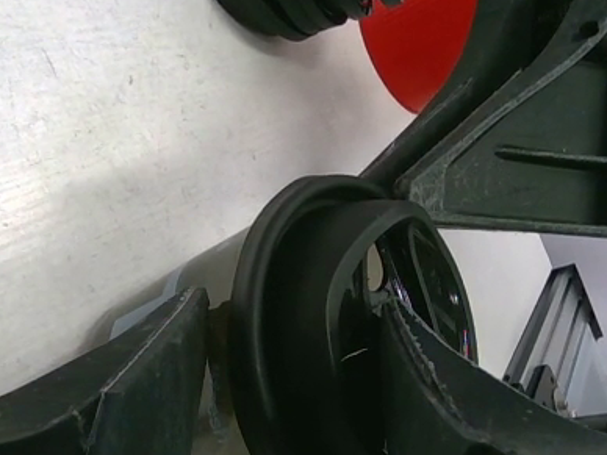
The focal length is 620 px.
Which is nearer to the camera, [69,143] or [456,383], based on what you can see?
[456,383]

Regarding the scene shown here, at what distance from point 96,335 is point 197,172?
8.9cm

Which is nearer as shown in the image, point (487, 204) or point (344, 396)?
point (344, 396)

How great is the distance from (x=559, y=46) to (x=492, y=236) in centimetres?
36.3

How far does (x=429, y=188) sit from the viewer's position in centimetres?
17.6

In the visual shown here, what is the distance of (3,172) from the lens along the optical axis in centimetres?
19.8

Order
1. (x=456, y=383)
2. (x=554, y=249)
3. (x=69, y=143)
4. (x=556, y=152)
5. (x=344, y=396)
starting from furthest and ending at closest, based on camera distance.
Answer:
(x=554, y=249) > (x=69, y=143) > (x=556, y=152) > (x=344, y=396) > (x=456, y=383)

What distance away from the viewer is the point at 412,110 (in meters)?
0.471

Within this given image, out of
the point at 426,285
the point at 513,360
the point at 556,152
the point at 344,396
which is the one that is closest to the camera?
the point at 344,396

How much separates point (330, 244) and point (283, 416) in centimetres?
3.8

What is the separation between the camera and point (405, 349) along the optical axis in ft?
0.349

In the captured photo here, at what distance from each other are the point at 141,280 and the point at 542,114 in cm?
14.9

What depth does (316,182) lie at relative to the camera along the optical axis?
0.506 feet

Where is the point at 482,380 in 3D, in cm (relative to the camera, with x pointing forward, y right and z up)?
(9.1, 2.7, -2.3)

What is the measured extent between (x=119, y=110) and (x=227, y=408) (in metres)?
0.147

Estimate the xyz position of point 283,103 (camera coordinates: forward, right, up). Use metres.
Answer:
(0.336, -0.011, 0.067)

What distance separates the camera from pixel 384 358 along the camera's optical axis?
0.420 ft

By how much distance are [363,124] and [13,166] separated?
0.248 m

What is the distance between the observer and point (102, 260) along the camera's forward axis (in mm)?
218

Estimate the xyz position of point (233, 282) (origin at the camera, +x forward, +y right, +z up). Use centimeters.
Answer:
(13.6, -1.5, -1.2)

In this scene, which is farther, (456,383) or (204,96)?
(204,96)

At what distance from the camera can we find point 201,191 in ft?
0.874

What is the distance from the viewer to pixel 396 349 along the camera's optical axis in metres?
0.110
